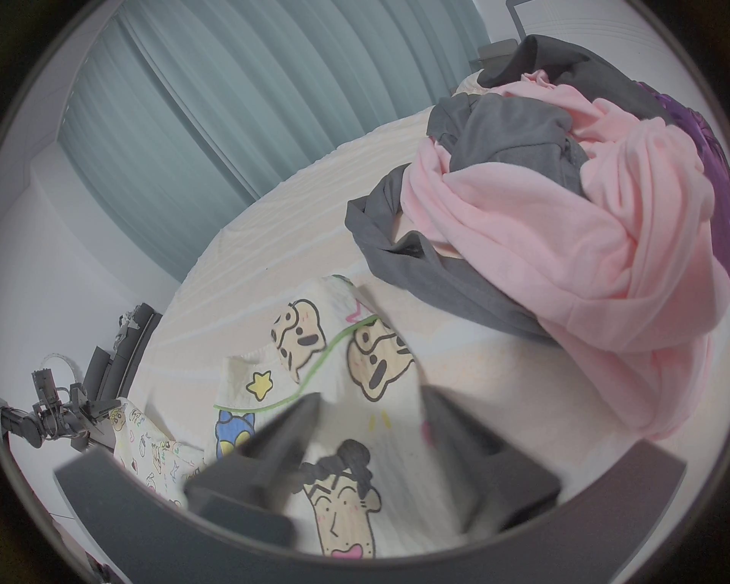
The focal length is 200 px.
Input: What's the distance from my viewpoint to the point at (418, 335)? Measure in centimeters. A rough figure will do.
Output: around 11 cm
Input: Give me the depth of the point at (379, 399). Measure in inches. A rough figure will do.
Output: around 4 in
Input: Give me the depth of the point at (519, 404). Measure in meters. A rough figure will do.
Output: around 0.06 m
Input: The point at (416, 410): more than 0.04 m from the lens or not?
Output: yes
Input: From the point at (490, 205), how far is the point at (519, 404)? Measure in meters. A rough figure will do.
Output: around 0.09 m
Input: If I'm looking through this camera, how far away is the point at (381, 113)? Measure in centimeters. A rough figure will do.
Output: around 85 cm
